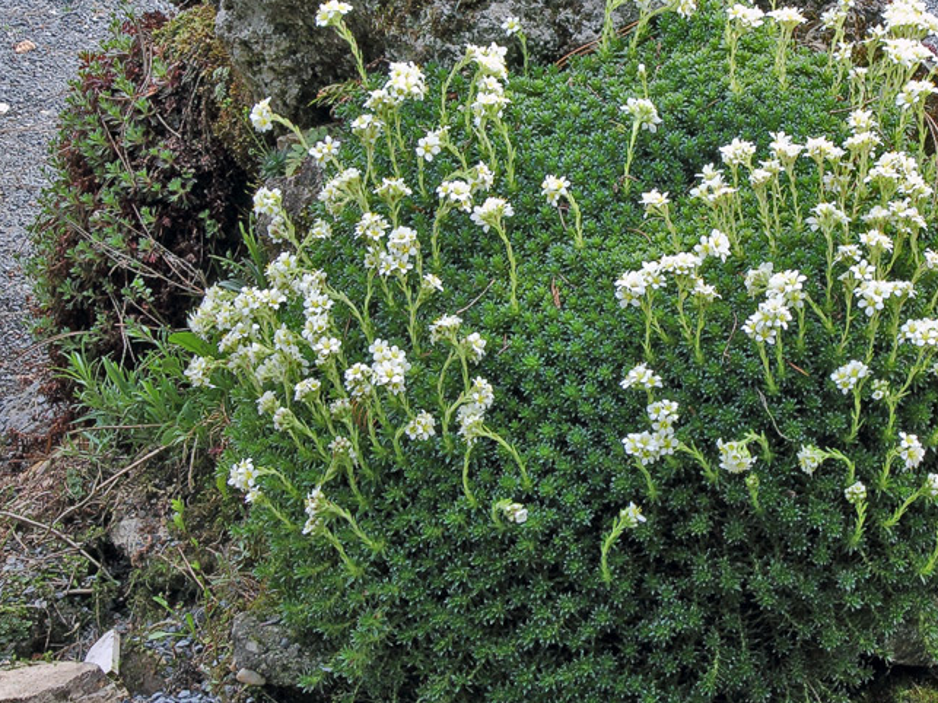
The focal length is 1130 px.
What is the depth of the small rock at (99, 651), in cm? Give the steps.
Edges: (110, 629), (110, 673)
True size: about 13.5 cm
Size in pixels = 673 - 629 = 44 px
Distance = focal length * true size / size in pixels = 1130 * 13.5 / 44 = 346.7 cm
